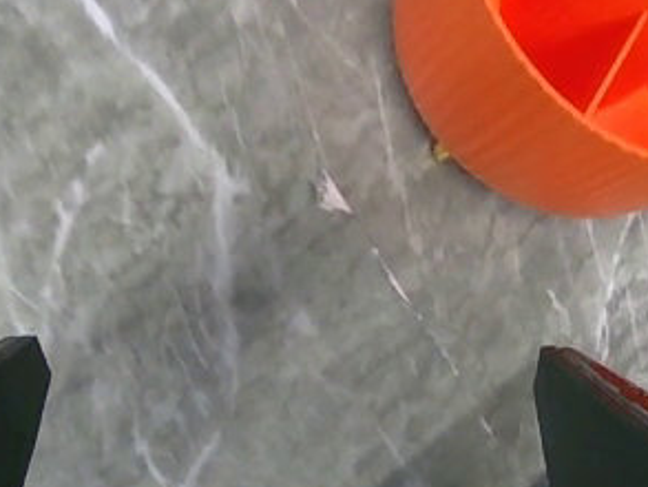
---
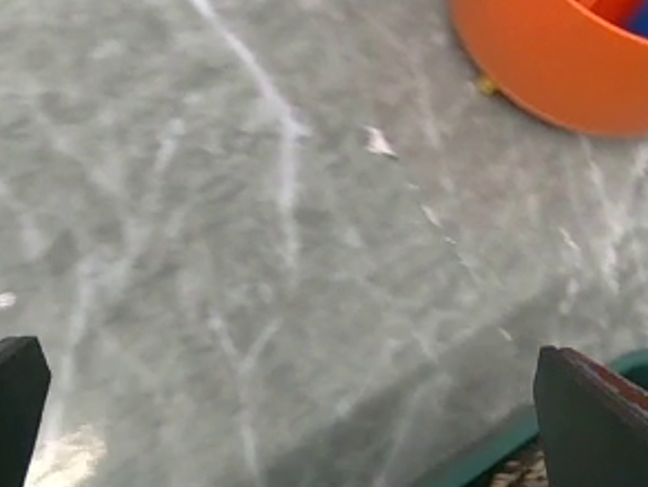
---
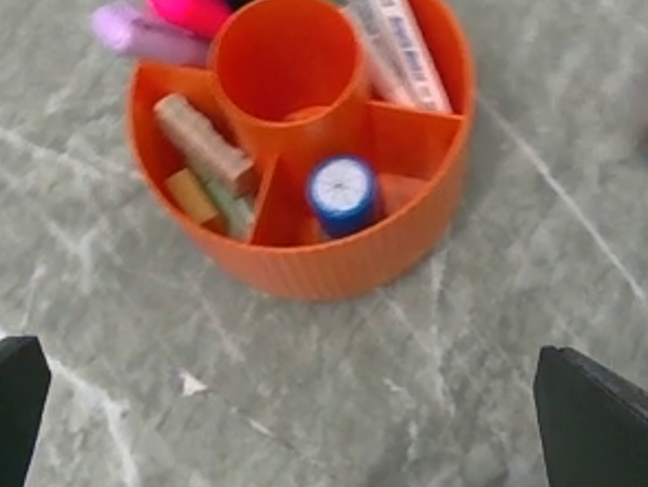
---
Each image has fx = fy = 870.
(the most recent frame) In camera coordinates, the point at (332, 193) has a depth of 35 cm.
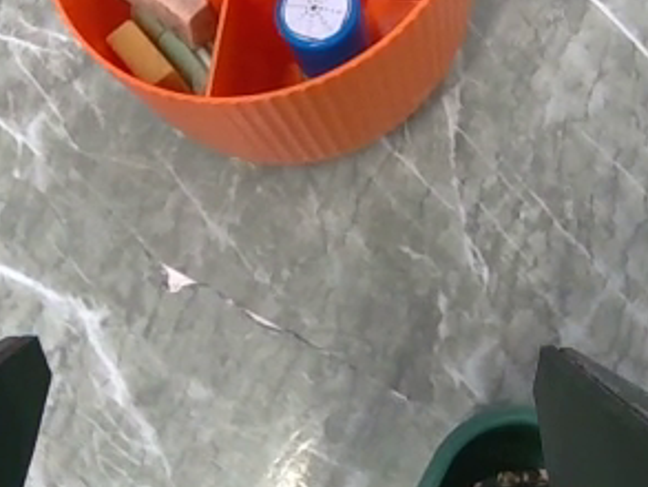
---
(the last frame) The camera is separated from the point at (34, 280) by 37 cm.
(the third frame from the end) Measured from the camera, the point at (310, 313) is 37 cm away.
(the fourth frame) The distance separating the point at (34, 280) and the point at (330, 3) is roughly 19 cm.
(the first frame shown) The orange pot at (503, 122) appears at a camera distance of 27 cm.
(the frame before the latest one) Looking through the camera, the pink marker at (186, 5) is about 36 cm away.
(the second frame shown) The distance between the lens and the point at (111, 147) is 37 cm.
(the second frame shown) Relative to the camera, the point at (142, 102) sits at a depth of 38 cm.
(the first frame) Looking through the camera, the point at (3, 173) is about 29 cm away.
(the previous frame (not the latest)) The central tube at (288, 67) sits 38 cm from the camera.
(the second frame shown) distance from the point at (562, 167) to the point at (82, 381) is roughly 24 cm
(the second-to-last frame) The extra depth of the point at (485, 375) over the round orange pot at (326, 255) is 7 cm.
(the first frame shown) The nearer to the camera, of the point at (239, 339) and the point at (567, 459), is the point at (567, 459).
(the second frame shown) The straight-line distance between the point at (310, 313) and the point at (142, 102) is 12 cm.
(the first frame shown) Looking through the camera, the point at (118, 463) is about 29 cm away.
